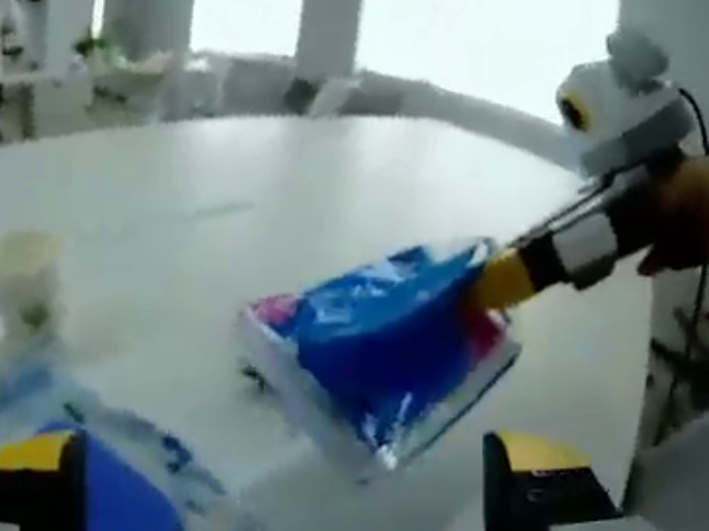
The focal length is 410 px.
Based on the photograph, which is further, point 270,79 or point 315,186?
point 270,79

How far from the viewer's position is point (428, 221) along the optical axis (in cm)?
66.2

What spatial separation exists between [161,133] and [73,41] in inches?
190.94

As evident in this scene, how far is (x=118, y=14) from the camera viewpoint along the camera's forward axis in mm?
4604

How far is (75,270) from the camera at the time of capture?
34.9cm

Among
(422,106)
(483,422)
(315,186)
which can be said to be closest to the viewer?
(483,422)

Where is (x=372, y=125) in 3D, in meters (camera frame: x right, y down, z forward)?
(0.074, -0.502, 1.447)

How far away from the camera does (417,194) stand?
784mm

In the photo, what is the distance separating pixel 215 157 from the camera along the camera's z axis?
0.768 m

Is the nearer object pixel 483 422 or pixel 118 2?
pixel 483 422

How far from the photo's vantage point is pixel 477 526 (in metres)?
0.215

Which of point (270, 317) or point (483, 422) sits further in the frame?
point (483, 422)

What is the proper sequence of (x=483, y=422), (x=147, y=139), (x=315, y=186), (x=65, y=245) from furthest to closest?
(x=147, y=139) > (x=315, y=186) > (x=65, y=245) > (x=483, y=422)

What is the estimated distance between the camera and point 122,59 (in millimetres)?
2634

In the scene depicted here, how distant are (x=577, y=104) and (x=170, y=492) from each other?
1.010 ft

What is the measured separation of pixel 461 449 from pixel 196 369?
0.203 m

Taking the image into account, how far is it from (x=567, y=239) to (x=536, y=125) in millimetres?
2309

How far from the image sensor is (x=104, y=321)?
30.1cm

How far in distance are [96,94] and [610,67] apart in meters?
3.302

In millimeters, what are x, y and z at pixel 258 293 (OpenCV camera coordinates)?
(-91, 27, 391)

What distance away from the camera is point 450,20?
7.409 ft

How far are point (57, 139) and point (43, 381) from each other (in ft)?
2.652

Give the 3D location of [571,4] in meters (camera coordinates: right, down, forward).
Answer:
(1.292, -1.415, 1.756)
